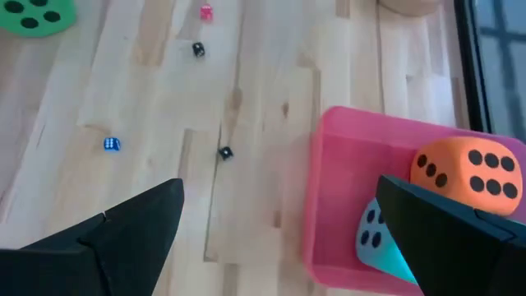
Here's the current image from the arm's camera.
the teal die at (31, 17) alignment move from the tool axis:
Left: 0.286 metres, up: 0.088 metres.
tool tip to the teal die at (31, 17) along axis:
0.256 metres.
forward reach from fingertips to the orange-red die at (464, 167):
0.160 metres.
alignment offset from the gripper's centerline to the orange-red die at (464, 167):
Right: 0.204 metres, down: 0.063 metres.
